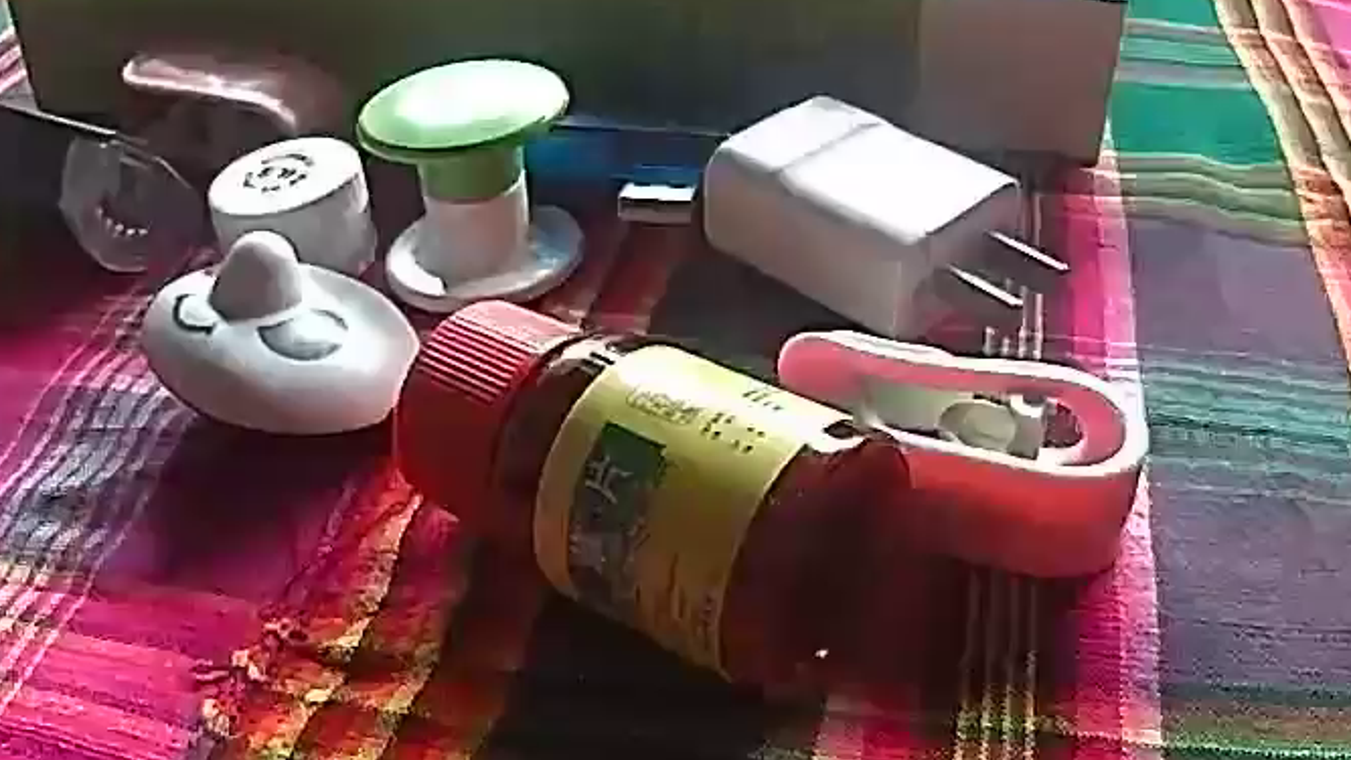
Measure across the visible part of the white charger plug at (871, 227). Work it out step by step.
True size ≈ 5.6 cm
Edges: (709, 157), (1029, 296)
Size in the image = √((1029 - 709)² + (296 - 157)²) = 349 px
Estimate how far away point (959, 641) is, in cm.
14.7
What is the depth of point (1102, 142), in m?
0.24
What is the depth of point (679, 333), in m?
0.19
